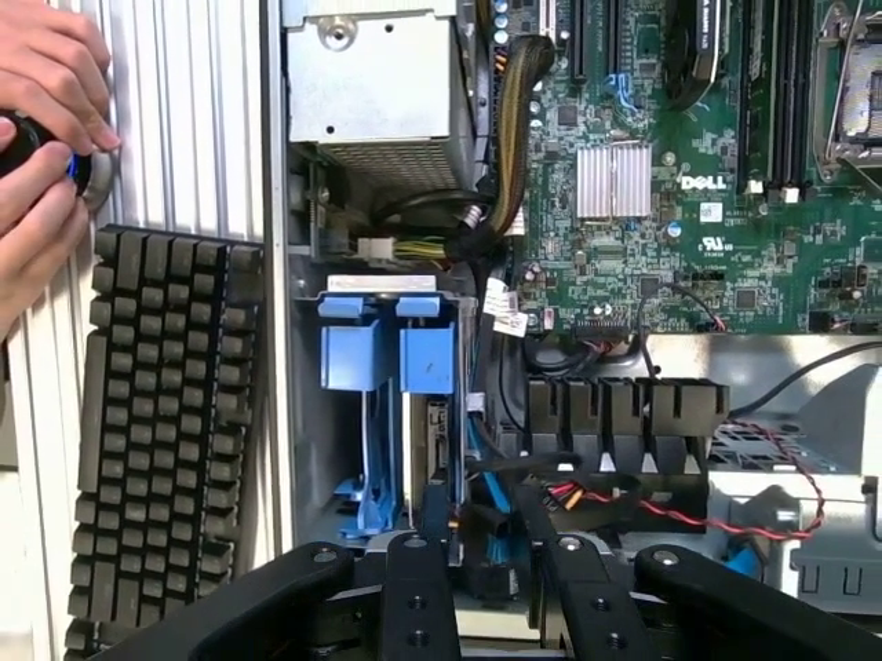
Tell me if the silver heatsink at 613,172 is wider than 3 cm. Write 1 for yes and 0 for no.
1
What is the depth value of the silver heatsink at 613,172, in centimeters? Tell me briefly.
About 33.1 cm from the camera.
